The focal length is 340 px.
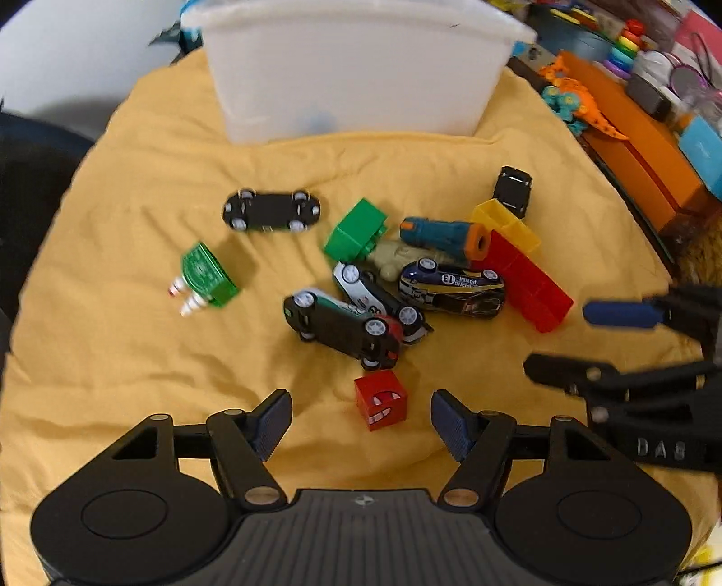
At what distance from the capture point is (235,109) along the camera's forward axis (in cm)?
21.2

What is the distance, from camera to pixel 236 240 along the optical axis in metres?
0.202

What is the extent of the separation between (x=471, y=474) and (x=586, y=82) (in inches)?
20.19

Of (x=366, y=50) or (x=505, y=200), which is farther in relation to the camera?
(x=505, y=200)

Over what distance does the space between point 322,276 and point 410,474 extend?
0.120m

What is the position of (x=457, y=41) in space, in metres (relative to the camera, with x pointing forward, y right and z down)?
(0.176, 0.070, -0.203)

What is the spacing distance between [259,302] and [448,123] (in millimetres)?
226

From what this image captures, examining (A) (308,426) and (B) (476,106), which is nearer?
(A) (308,426)

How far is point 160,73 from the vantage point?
0.317m

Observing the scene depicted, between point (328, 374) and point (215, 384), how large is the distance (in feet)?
0.200

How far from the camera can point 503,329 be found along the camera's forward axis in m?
0.190

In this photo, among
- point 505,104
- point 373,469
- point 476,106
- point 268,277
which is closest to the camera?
point 373,469

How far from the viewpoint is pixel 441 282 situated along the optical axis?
0.176m

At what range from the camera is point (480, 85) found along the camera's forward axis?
0.218m

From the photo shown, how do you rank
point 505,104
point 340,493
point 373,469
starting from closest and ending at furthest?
point 340,493, point 373,469, point 505,104

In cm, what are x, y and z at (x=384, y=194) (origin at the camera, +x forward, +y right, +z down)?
(23.0, 1.7, -8.9)

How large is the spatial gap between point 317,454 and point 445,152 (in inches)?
9.90

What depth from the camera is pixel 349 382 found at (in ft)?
0.558

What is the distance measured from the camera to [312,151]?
0.801 feet

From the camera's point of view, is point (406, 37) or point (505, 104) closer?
point (406, 37)

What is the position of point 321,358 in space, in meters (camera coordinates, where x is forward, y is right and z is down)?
(0.175, -0.021, 0.021)

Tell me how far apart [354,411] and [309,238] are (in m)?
0.109

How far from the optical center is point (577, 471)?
0.060 m
